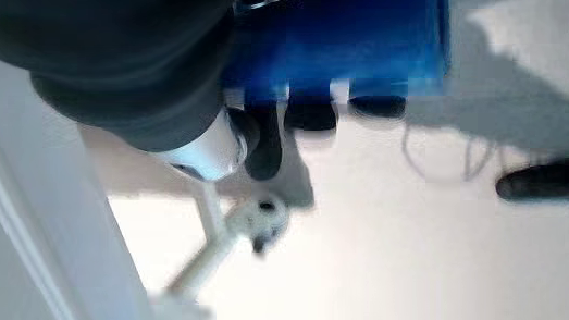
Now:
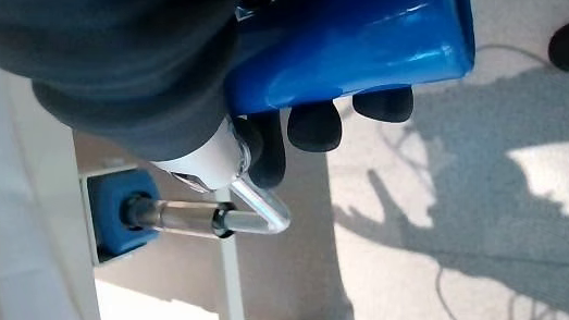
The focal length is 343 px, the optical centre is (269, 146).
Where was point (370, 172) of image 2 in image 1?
hidden
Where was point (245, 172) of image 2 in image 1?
on the gripper
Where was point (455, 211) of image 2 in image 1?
hidden
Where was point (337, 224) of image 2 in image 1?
hidden
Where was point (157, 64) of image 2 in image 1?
on the gripper
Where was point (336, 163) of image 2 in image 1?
hidden
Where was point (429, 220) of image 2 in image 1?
hidden
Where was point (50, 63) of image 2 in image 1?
on the gripper
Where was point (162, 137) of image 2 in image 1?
on the gripper
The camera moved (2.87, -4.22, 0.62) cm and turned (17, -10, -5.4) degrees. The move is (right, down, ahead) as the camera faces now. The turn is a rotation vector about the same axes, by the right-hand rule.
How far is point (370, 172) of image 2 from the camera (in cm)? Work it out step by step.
Same point in image 1: hidden, so can't triangulate
Estimated depth ≈ 64.1 cm
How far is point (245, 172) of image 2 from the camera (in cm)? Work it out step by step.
Same point in image 1: it moves with the camera, so can't triangulate
Estimated depth ≈ 13.3 cm
